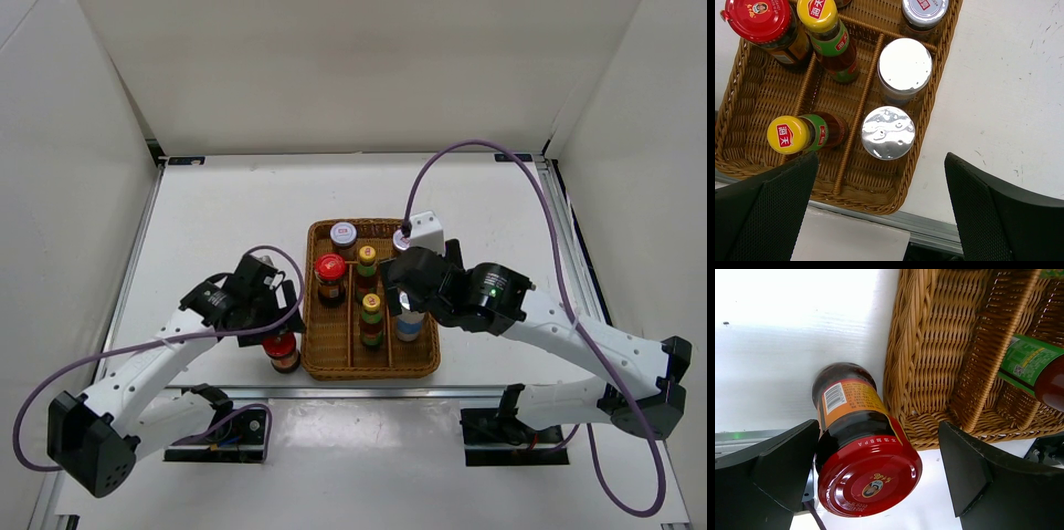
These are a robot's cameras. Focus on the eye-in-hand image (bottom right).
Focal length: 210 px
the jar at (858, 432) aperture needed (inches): 2.1
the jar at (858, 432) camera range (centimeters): 12.3
